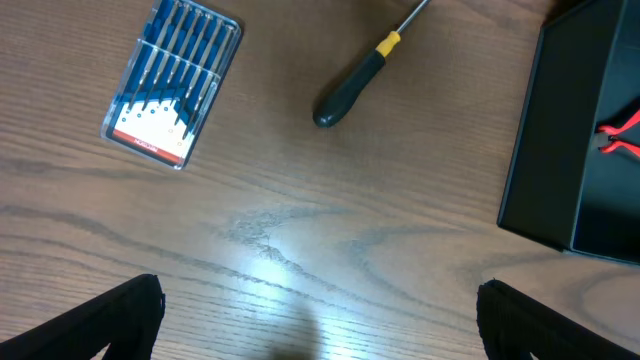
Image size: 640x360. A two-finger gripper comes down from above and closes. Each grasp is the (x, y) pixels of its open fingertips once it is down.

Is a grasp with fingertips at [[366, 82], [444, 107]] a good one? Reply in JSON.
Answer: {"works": false, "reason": "finger_hits_object"}

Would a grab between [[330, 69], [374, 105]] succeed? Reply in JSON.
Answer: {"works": true}

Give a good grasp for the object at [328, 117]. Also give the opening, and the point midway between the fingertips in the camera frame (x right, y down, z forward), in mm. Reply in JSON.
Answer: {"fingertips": [[340, 65], [373, 99]], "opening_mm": 40, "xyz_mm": [30, -83, 275]}

